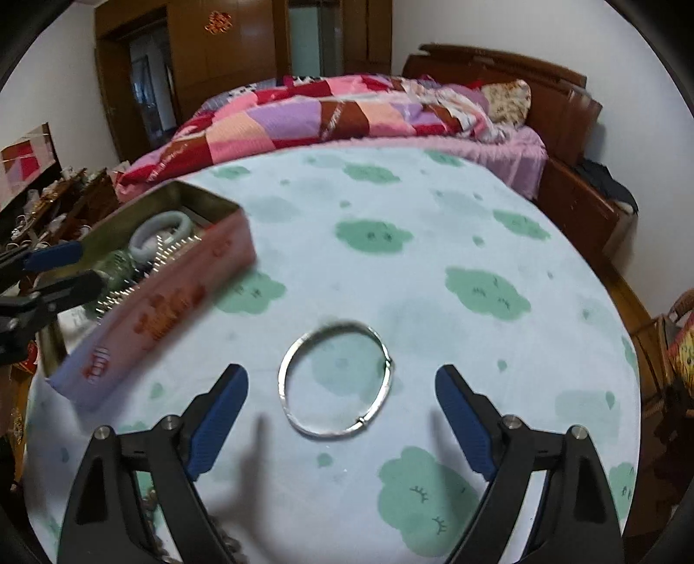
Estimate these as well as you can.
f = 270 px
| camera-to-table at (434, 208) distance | 9.7in |
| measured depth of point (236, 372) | 4.0in |
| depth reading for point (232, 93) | 54.9in |
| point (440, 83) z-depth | 61.3in |
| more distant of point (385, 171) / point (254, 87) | point (254, 87) |
